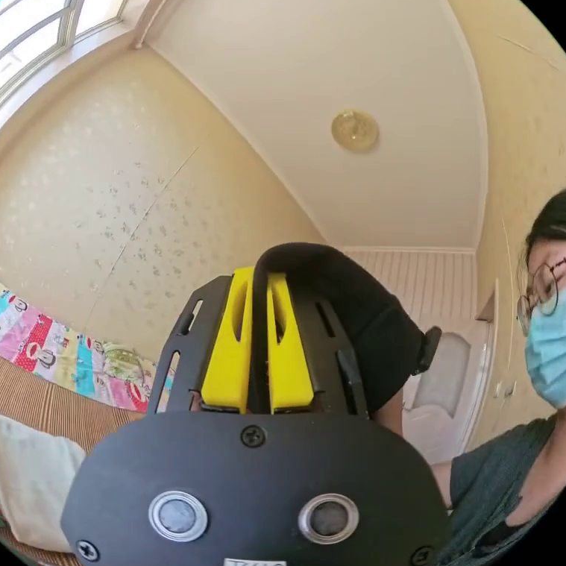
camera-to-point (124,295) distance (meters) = 1.55
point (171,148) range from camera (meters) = 1.68
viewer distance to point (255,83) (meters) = 1.58
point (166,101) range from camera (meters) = 1.50
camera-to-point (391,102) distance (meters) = 1.37
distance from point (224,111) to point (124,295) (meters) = 2.39
